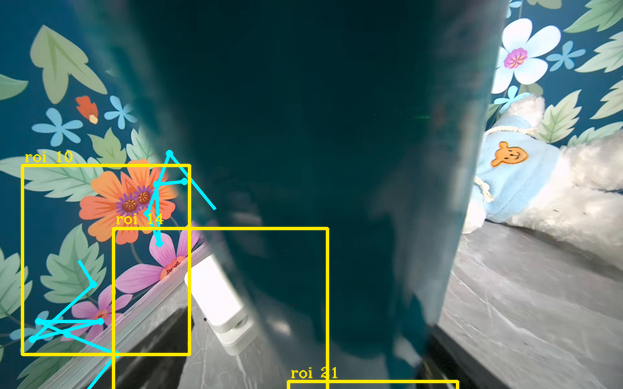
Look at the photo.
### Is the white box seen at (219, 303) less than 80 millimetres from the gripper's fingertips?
no

